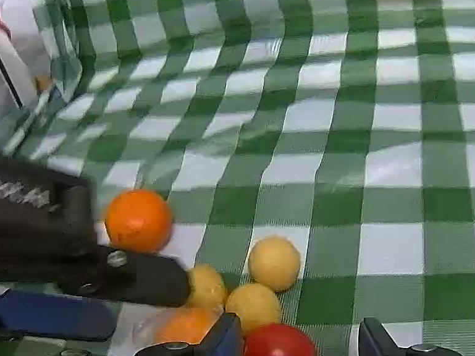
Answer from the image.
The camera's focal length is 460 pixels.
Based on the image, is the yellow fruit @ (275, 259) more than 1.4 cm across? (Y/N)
Y.
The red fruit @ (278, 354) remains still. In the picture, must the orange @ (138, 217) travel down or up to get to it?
Down.
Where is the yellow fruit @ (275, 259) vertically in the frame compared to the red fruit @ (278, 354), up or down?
Up.
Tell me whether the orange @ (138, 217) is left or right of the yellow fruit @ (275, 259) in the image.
Left.
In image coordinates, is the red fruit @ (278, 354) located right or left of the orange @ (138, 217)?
Right.
